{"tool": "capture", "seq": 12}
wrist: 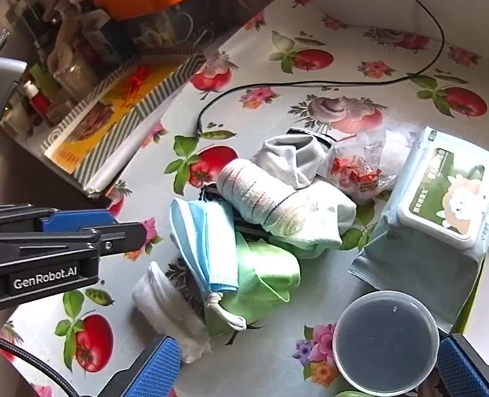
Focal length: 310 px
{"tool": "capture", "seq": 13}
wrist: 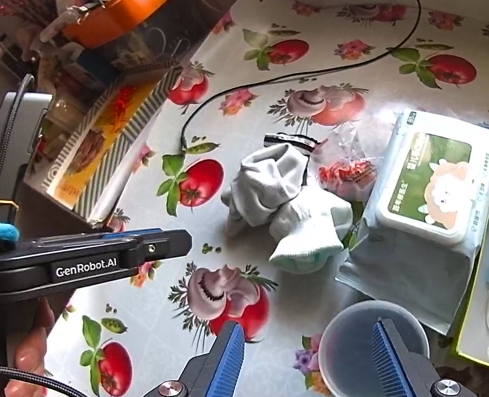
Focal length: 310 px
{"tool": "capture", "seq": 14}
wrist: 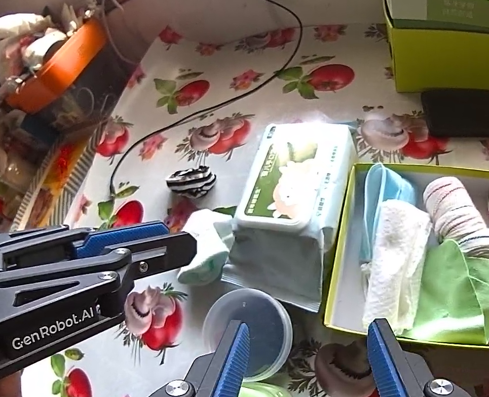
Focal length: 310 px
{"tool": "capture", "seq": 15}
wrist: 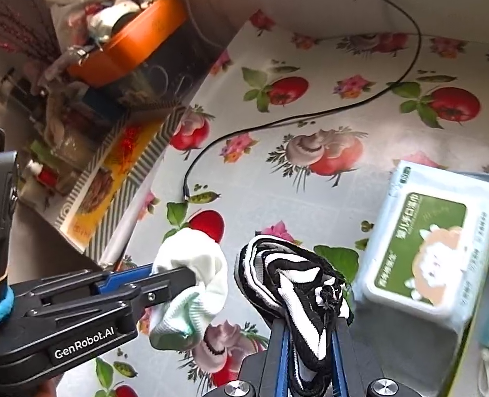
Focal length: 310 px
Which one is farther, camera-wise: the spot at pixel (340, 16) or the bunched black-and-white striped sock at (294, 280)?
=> the spot at pixel (340, 16)
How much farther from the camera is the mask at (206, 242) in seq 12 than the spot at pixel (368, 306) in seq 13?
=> 0.070 m
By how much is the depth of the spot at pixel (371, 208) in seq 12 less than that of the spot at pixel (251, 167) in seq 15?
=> 0.119 m
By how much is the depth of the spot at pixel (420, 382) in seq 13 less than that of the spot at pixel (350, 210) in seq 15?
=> 0.235 m
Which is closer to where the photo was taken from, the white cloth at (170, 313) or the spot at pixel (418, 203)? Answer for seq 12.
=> the spot at pixel (418, 203)
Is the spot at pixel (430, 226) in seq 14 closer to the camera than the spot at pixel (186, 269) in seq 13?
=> yes
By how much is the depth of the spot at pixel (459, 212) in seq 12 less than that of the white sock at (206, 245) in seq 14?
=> 0.109 m
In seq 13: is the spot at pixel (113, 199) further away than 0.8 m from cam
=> no
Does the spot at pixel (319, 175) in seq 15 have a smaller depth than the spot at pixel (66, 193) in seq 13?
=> yes
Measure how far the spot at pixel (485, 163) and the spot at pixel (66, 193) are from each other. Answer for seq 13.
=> about 0.668 m
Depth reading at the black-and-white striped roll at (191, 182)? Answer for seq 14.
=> about 0.356 m
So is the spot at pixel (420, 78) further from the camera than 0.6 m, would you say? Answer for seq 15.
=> no
